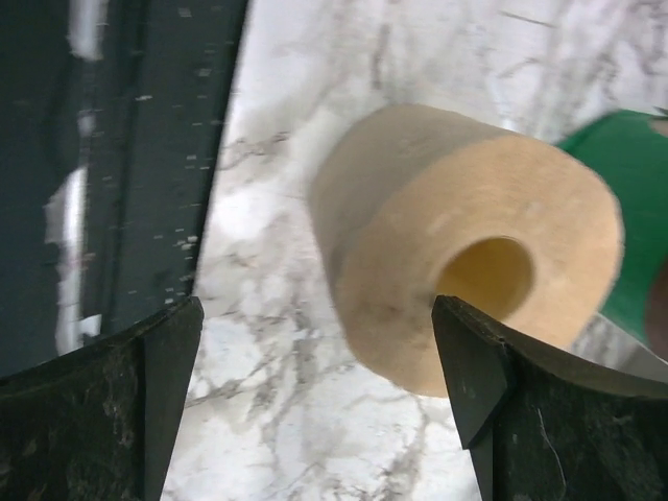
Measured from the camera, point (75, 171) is 8.4 inches away.
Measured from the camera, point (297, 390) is 11.9 inches away.
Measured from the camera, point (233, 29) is 7.7 inches away.
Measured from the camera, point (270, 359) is 11.3 inches away.
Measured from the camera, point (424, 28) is 8.2 inches away.
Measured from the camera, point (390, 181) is 5.7 inches away.
